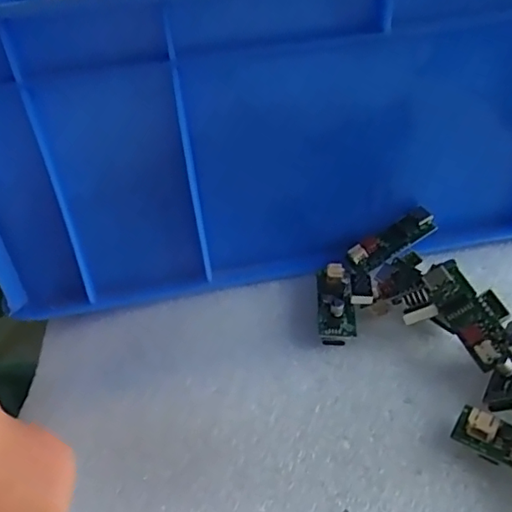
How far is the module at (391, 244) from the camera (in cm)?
23.9
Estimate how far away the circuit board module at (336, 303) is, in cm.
22.4
